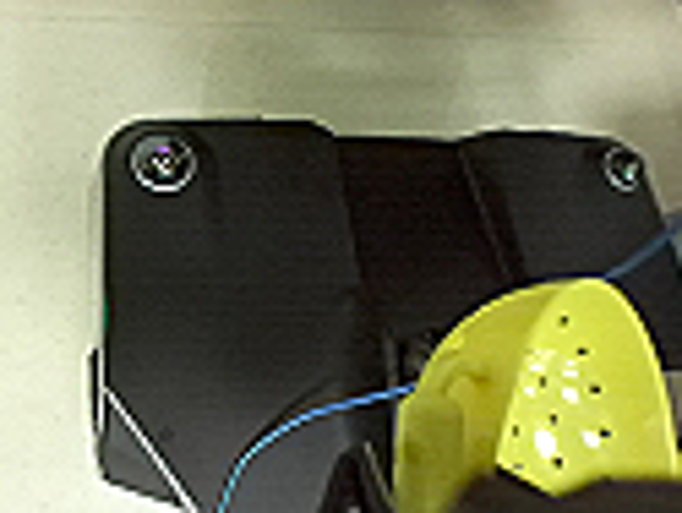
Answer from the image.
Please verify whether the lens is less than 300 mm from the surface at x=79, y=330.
No.
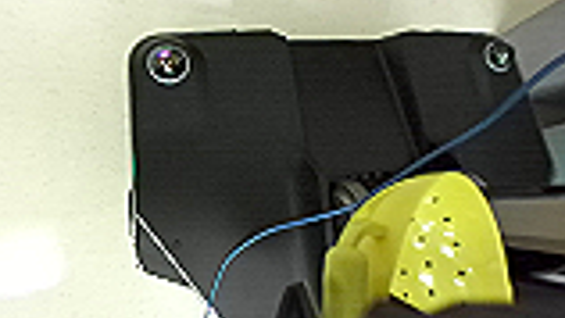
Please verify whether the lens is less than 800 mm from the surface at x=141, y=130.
Yes.
